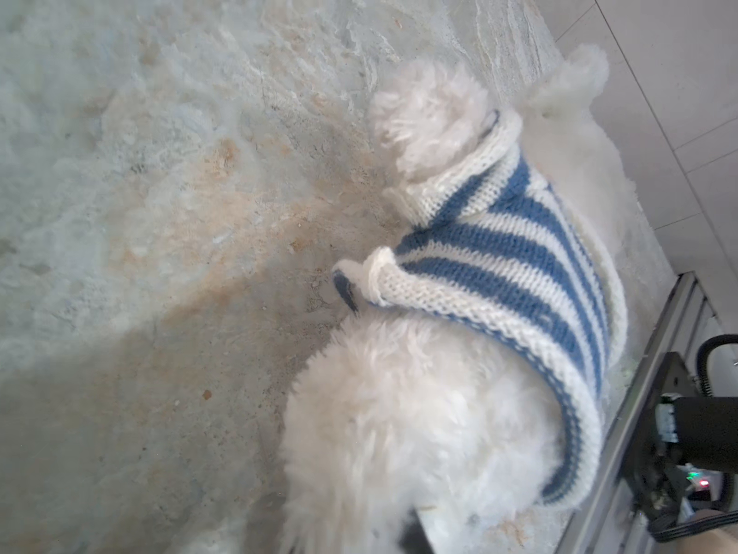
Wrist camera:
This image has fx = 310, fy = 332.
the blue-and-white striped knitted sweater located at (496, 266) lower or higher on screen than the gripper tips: higher
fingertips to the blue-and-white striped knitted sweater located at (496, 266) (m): 0.072
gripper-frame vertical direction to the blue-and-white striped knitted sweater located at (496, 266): up
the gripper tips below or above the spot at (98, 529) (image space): above
